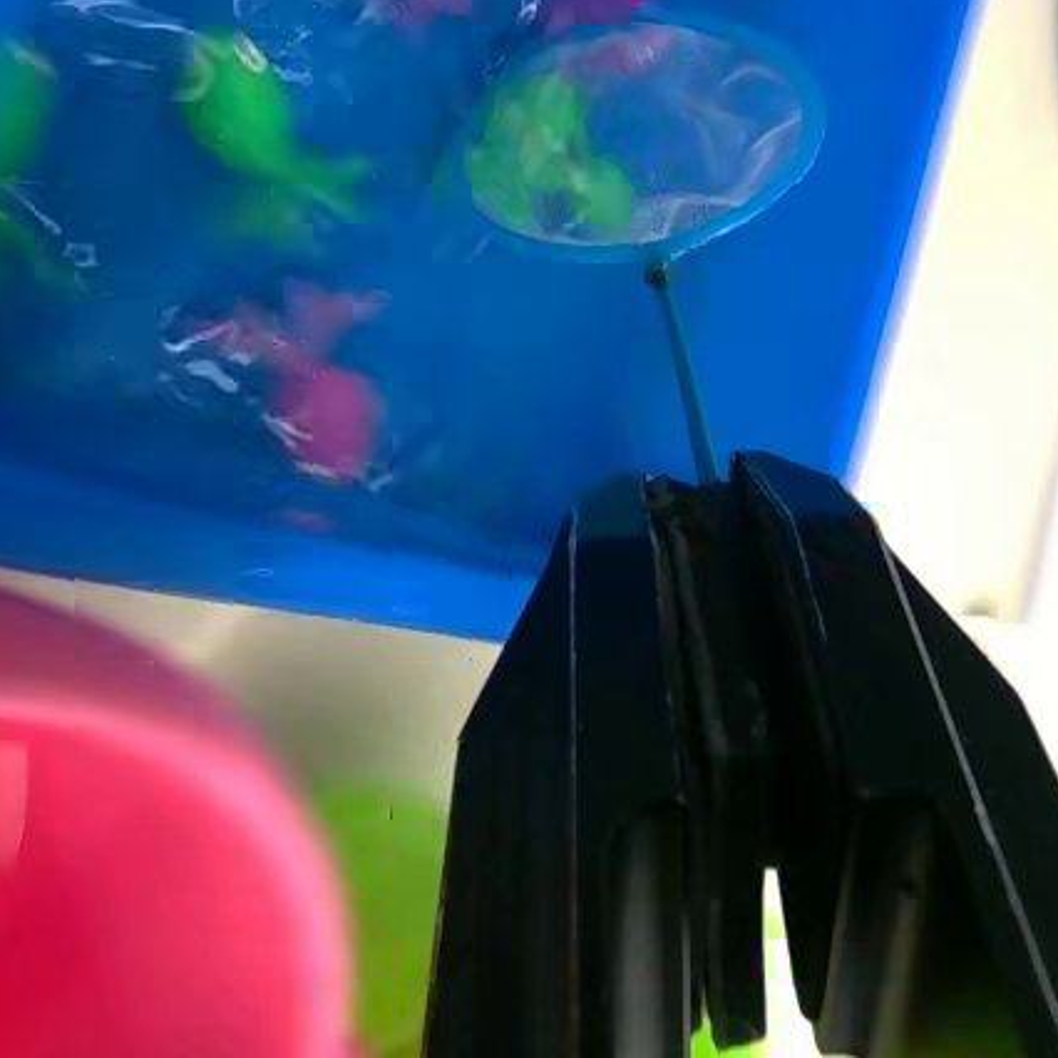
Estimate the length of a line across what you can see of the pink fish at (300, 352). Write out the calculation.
Actual size ≈ 3.4 cm
Endpoints: (298, 467), (302, 281)
Size in the image = √((302 - 298)² + (467 - 281)²) = 186 px
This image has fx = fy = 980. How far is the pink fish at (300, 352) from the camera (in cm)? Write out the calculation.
Distance = focal length × actual size / size in the image = 980 × 3.4 / 186 = 17.9 cm
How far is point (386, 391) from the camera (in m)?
0.194
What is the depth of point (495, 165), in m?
0.196
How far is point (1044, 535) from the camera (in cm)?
59.5
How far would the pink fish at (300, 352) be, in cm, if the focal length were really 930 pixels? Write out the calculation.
Distance = focal length × actual size / size in the image = 930 × 3.4 / 186 = 17.0 cm
